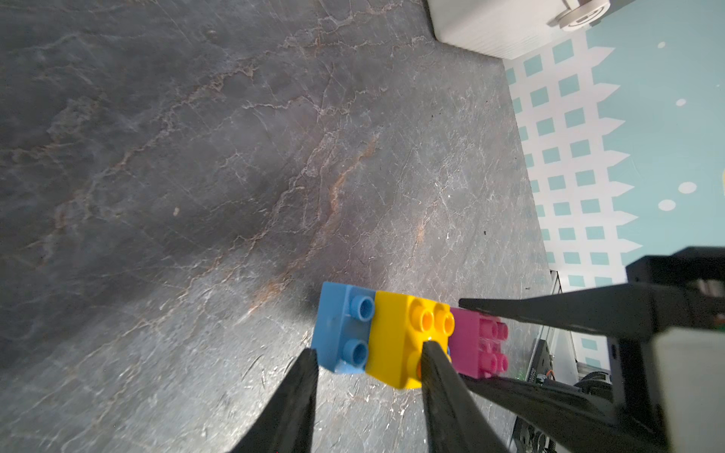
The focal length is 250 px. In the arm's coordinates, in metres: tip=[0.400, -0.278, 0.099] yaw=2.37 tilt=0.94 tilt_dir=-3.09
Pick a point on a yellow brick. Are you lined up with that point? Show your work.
Yellow brick: at (411, 319)
Going straight down, the gripper lands at: (359, 360)
Gap right in the image ≈ 0.015 m
Gap up in the image ≈ 0.015 m
Image right, in the arm's axes = (cos(yaw), sin(yaw)) = (cos(2.37), sin(2.37)) = (-0.717, 0.697)
Image up, in the arm's axes = (-sin(yaw), cos(yaw)) = (-0.697, -0.717)
Move = gap right · image right + gap up · image up = 0.015 · (-0.717, 0.697) + 0.015 · (-0.697, -0.717) = (-0.021, 0.000) m
New position = tip + move = (0.400, -0.278) + (-0.021, 0.000) = (0.379, -0.278) m
Length of the move = √((-0.021)² + 0.000²) = 0.021 m
Lined up (within 0.02 m)? 0.021 ≥ 0.02, so no
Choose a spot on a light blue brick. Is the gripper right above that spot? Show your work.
Light blue brick: at (346, 310)
Going straight down, the gripper lands at: (359, 360)
Gap right in the image ≈ -0.003 m
Gap up in the image ≈ 0.017 m
Image right, in the arm's axes = (cos(yaw), sin(yaw)) = (cos(2.37), sin(2.37)) = (-0.717, 0.697)
Image up, in the arm's axes = (-sin(yaw), cos(yaw)) = (-0.697, -0.717)
Move = gap right · image right + gap up · image up = -0.003 · (-0.717, 0.697) + 0.017 · (-0.697, -0.717) = (-0.010, -0.014) m
New position = tip + move = (0.400, -0.278) + (-0.010, -0.014) = (0.390, -0.292) m
Length of the move = √((-0.010)² + (-0.014)²) = 0.017 m
Lined up (within 0.02 m)? 0.017 < 0.02, so yes
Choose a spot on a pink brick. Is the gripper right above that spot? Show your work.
Pink brick: at (479, 361)
Going straight down, the gripper lands at: (359, 360)
Gap right in the image ≈ 0.075 m
Gap up in the image ≈ -0.014 m
Image right, in the arm's axes = (cos(yaw), sin(yaw)) = (cos(2.37), sin(2.37)) = (-0.717, 0.697)
Image up, in the arm's axes = (-sin(yaw), cos(yaw)) = (-0.697, -0.717)
Move = gap right · image right + gap up · image up = 0.075 · (-0.717, 0.697) + (-0.014) · (-0.697, -0.717) = (-0.044, 0.062) m
New position = tip + move = (0.400, -0.278) + (-0.044, 0.062) = (0.356, -0.216) m
Length of the move = √((-0.044)² + 0.062²) = 0.076 m
Lined up (within 0.02 m)? 0.076 ≥ 0.02, so no
